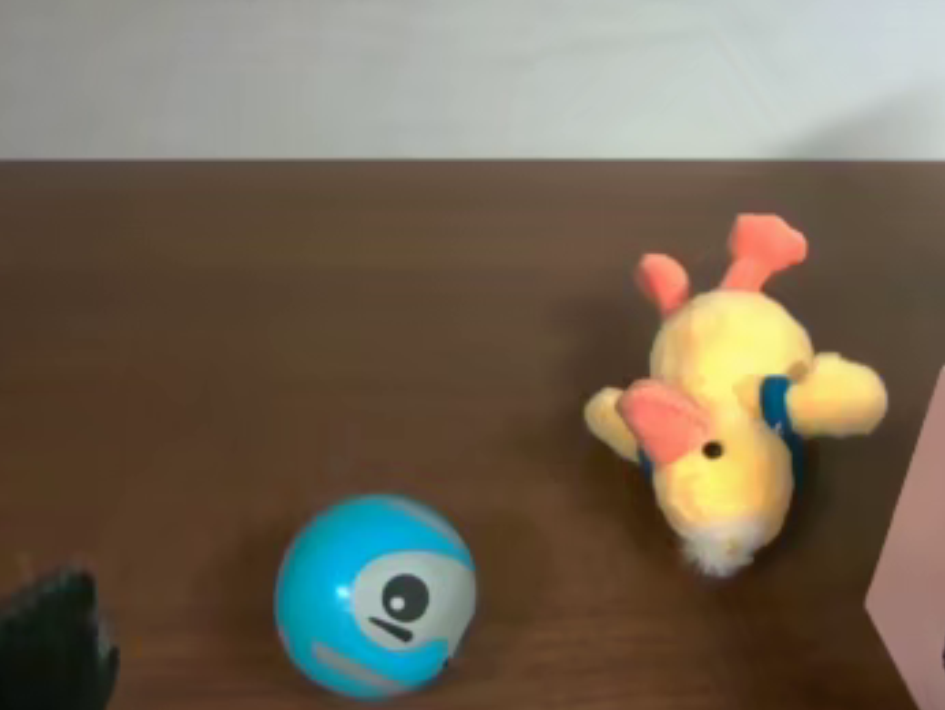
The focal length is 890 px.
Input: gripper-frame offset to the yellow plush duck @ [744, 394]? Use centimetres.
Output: right by 7.6 centimeters, down by 10.3 centimeters and forward by 20.7 centimeters
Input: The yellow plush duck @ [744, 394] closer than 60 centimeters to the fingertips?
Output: yes
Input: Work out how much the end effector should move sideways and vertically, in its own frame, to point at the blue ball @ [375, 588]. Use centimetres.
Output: left by 4.4 centimeters and down by 10.4 centimeters
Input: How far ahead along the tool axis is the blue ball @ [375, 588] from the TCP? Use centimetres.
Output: 11.0 centimeters
